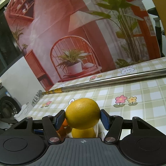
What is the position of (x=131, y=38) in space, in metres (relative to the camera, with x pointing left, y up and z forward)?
(-0.331, 0.314, 0.552)

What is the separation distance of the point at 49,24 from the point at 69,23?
184 millimetres

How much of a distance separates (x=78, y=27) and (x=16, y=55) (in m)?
1.46

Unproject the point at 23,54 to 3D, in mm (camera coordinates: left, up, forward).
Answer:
(670, 338, 909)

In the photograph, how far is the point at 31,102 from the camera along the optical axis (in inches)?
57.77

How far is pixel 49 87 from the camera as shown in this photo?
105.0 centimetres

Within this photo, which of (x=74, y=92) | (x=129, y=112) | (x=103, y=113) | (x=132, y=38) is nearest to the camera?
(x=103, y=113)

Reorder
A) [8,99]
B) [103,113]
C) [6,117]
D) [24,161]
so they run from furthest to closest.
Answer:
[8,99]
[6,117]
[103,113]
[24,161]

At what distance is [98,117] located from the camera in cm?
11.4

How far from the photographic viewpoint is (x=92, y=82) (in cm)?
43.9

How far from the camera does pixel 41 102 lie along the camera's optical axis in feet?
1.94

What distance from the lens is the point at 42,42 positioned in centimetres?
77.4

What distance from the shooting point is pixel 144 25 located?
1.530 feet

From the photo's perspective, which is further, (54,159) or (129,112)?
(129,112)

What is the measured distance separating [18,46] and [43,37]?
16.59 inches

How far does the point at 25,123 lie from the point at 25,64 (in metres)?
1.55

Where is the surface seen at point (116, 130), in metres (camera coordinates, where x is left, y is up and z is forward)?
(-0.026, -0.037, 0.065)

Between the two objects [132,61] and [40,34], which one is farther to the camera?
[40,34]

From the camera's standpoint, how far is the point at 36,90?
57.80 inches

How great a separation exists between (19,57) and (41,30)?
0.88m

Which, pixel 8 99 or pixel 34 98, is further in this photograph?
pixel 8 99

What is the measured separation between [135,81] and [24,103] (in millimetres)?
1721

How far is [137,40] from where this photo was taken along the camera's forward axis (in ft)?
1.77
